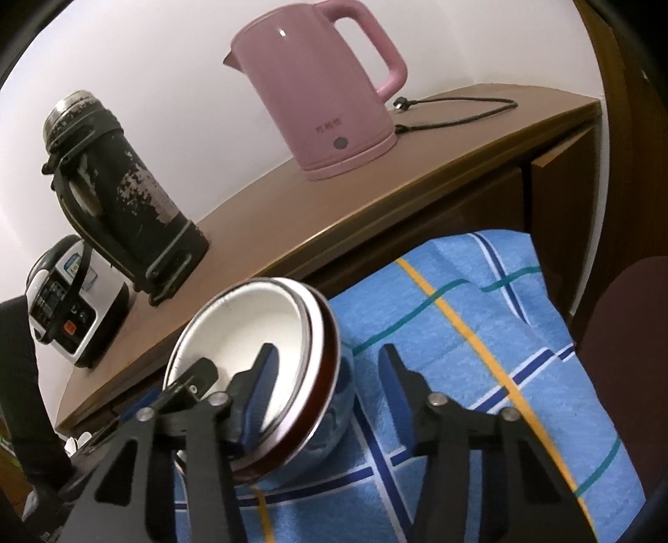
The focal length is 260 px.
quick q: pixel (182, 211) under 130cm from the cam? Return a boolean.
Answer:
true
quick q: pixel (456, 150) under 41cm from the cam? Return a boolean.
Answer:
true
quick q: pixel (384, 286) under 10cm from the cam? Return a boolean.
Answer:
false
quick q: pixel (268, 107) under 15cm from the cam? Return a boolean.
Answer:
false
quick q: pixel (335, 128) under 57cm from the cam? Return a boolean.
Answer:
true
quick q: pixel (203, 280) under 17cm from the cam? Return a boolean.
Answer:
false
